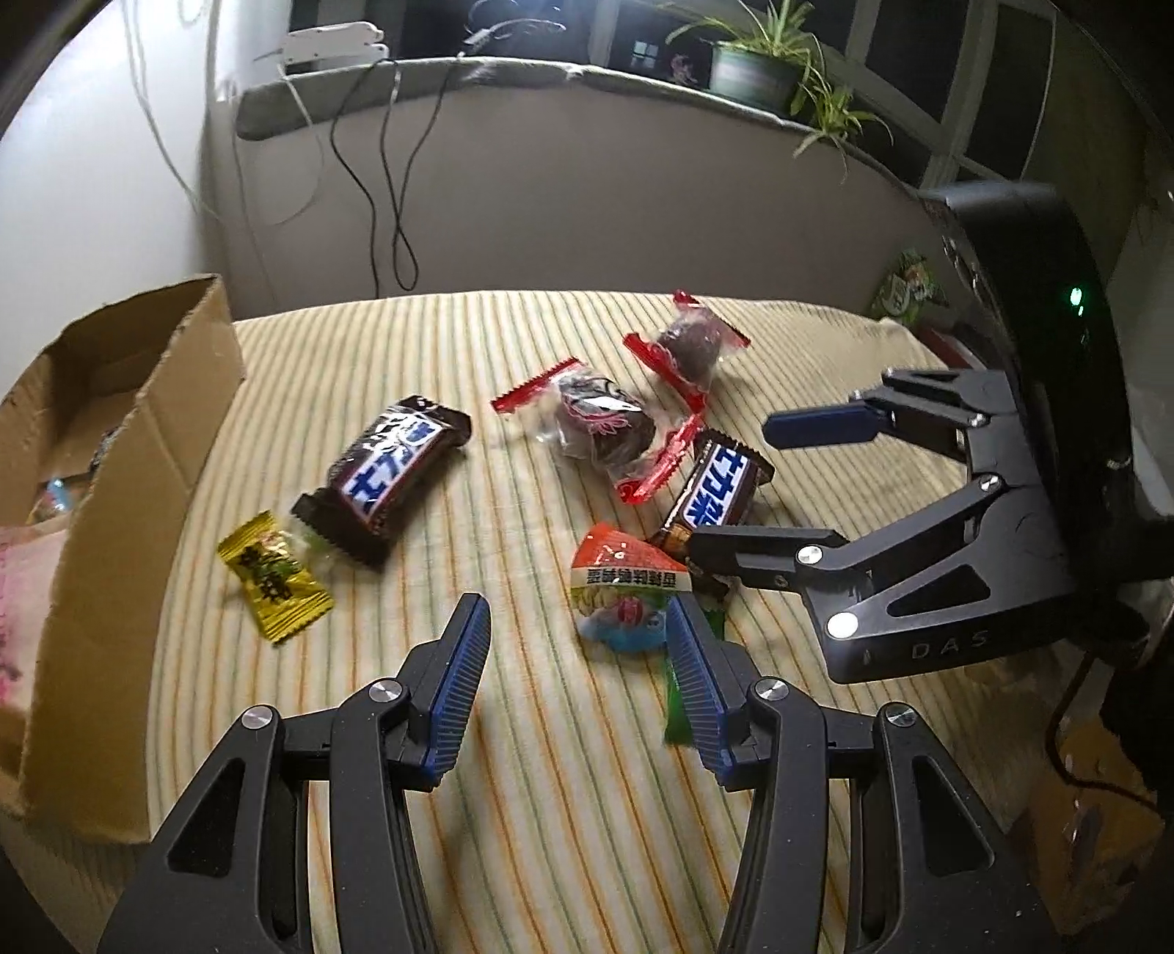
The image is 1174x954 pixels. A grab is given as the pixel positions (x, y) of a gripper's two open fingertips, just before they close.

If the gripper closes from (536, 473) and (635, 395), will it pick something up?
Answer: Yes

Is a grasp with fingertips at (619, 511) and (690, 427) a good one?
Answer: No

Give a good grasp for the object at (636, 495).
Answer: [[528, 476], [648, 401]]

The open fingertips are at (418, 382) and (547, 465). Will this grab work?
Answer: No

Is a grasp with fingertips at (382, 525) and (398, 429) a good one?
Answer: No

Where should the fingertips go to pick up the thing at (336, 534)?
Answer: [[342, 440], [452, 505]]

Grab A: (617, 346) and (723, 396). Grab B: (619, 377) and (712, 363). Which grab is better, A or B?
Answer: A

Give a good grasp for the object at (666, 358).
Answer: [[632, 318], [760, 378]]

